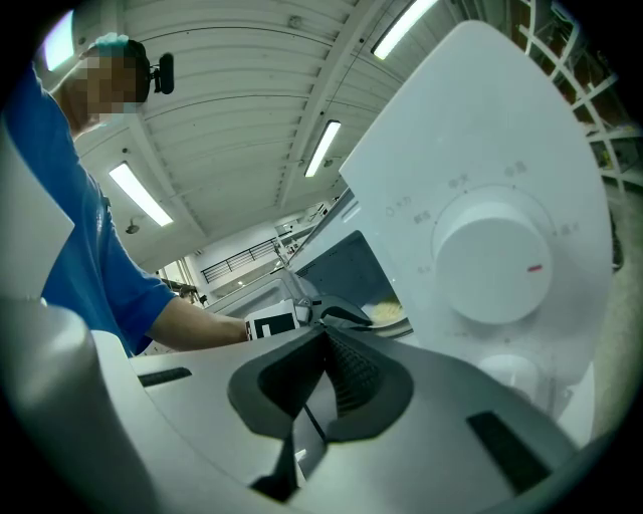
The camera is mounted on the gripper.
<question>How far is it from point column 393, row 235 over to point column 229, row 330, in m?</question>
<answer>0.26 m</answer>
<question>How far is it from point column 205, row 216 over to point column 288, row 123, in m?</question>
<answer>2.23 m</answer>
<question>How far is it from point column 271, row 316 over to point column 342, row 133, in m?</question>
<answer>3.20 m</answer>
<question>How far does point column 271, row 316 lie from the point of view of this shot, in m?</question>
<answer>0.17 m</answer>
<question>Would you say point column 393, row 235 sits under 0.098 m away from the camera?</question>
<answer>yes</answer>
